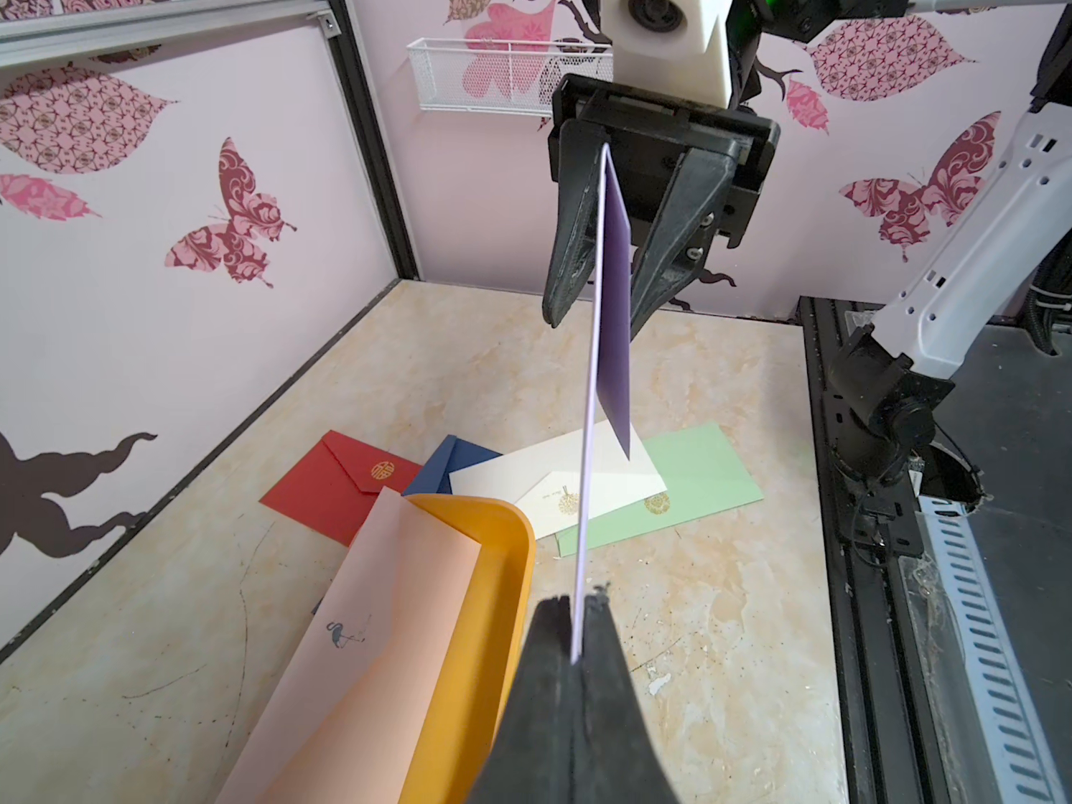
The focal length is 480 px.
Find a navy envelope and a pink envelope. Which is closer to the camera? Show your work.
Navy envelope: pixel (456, 455), depth ≈ 57.9 cm
Pink envelope: pixel (332, 742), depth ≈ 32.2 cm
Comparison: 32.2 < 57.9
Closer: pink envelope
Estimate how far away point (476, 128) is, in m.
0.791
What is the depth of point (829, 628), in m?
0.409
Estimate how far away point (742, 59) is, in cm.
25.3
